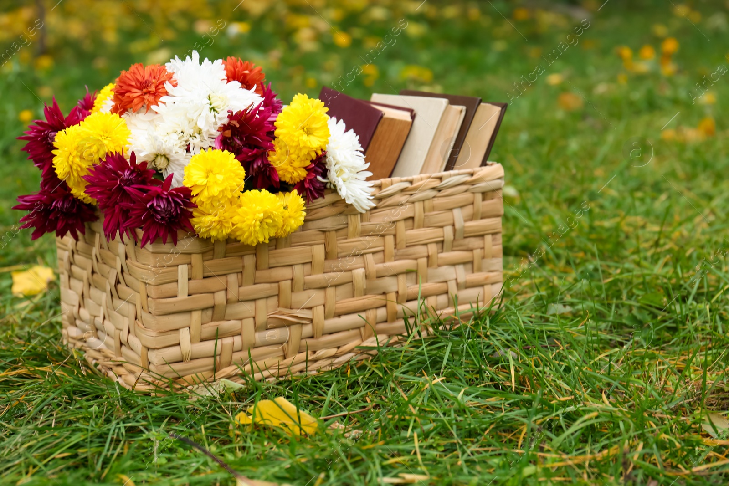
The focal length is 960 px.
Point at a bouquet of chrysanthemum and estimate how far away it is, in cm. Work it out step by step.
Pixel: (189, 156)
Endpoints: (32, 160), (359, 150)
Span in the image = sqrt((359 - 32)^2 + (160 - 150)^2) = 327 px
Real span: about 29.9 cm
Distance = focal length * real span / span in the image = 960 * 29.9 / 327 = 87.8 cm
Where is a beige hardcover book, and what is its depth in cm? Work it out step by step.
Pixel: (417, 130)
Endpoints: (413, 175), (418, 96)
Span in the image = sqrt((418 - 413)^2 + (175 - 96)^2) = 79 px
Real span: about 8.4 cm
Distance = focal length * real span / span in the image = 960 * 8.4 / 79 = 102.1 cm
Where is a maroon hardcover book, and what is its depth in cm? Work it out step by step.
Pixel: (352, 114)
Endpoints: (321, 89), (374, 132)
Span in the image = sqrt((374 - 321)^2 + (132 - 89)^2) = 68 px
Real span: about 7.1 cm
Distance = focal length * real span / span in the image = 960 * 7.1 / 68 = 100.2 cm
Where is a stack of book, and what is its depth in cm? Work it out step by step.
Pixel: (418, 130)
Endpoints: (328, 113), (494, 136)
Span in the image = sqrt((494 - 328)^2 + (136 - 113)^2) = 168 px
Real span: about 17.7 cm
Distance = focal length * real span / span in the image = 960 * 17.7 / 168 = 101.1 cm
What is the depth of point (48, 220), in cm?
92.0
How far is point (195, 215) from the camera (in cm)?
84.8
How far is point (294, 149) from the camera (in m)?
0.878
